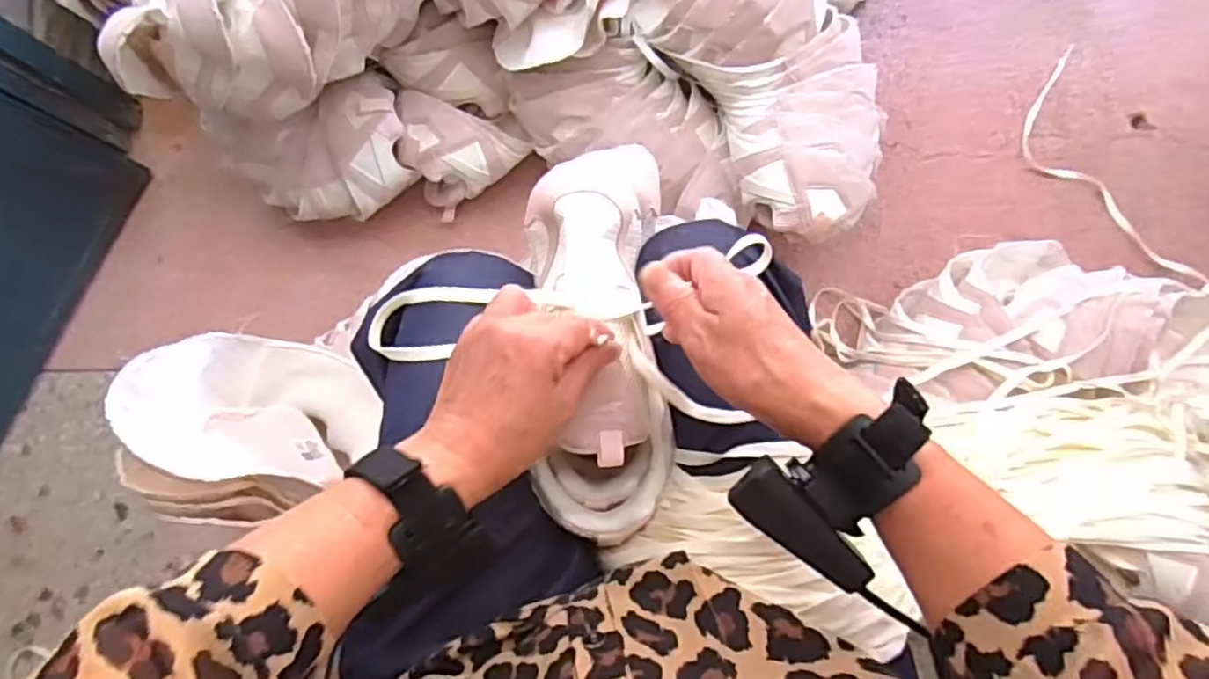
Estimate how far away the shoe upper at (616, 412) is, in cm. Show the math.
Opposite edges: (593, 150), (605, 548)
Real size ≈ 27.4 cm
Size in the image = √((605 - 593)² + (548 - 150)²) = 398 px
Focal length ≈ 700 px
Distance = focal length · real size / size in the image = 700 · 27.4 / 398 = 48.2 cm
